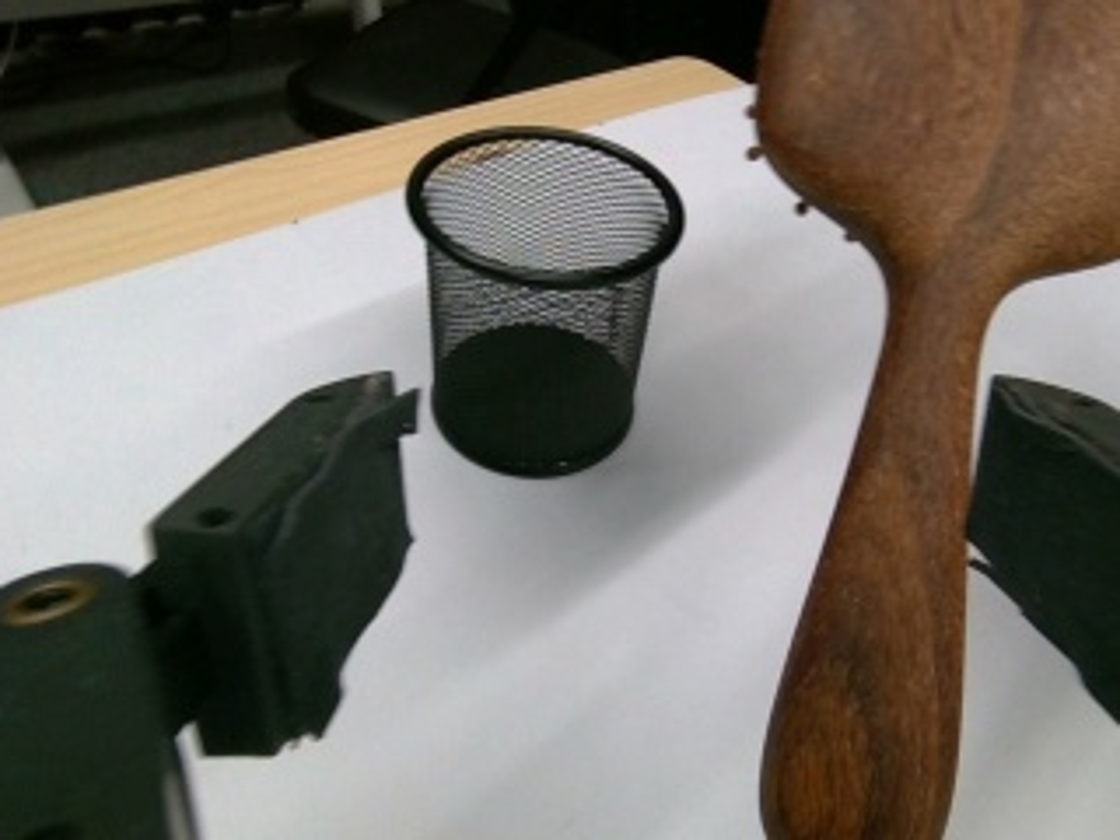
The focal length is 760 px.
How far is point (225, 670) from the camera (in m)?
0.07
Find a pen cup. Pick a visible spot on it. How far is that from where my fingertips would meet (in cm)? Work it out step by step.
Where the fingertips would meet: pixel (705, 470), depth ~ 11.4 cm
Pen cup: pixel (544, 211), depth ~ 28.9 cm
Ahead = object depth - fingertip depth = 28.9 - 11.4 = 17.5 cm
Right of the fingertips ~ -4.7 cm
Down from the fingertips ~ -8.7 cm
Distance = sqrt(ahead**2 + right**2 + down**2) = sqrt(17.5**2 + (-4.7)**2 + (-8.7)**2) = 20.1 cm
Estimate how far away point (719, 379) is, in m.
0.34
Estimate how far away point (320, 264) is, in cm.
35.9
